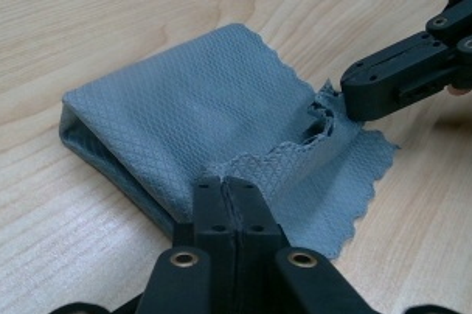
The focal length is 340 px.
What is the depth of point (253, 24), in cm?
22.2
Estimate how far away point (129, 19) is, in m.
0.200
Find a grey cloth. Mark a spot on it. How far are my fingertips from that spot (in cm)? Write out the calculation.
Where the fingertips would meet: pixel (218, 209), depth ≈ 11.4 cm
Grey cloth: pixel (207, 112), depth ≈ 14.5 cm
Forward = object depth − fingertip depth = 14.5 − 11.4 = 3.1 cm
Right of the fingertips ≈ -0.2 cm
Down from the fingertips ≈ -3.9 cm
Total distance = √(forward² + right² + down²) = √(3.1² + (-0.2)² + (-3.9)²) = 5.0 cm
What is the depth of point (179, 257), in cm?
7.3
